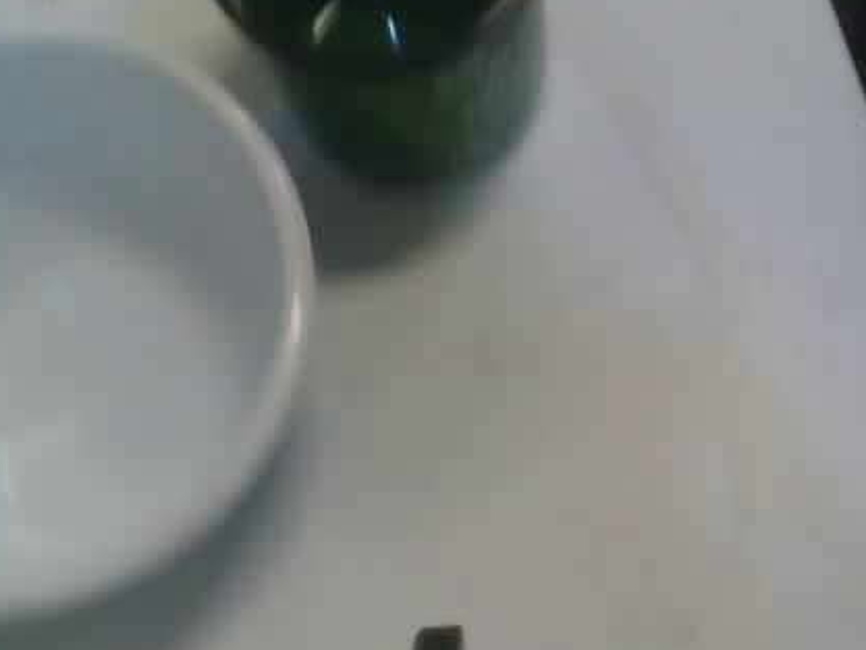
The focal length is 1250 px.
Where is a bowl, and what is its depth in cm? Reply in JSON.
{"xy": [50, 316], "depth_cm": 36.4}
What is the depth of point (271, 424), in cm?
30.3
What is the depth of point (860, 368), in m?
0.354
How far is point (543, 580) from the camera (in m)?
0.342
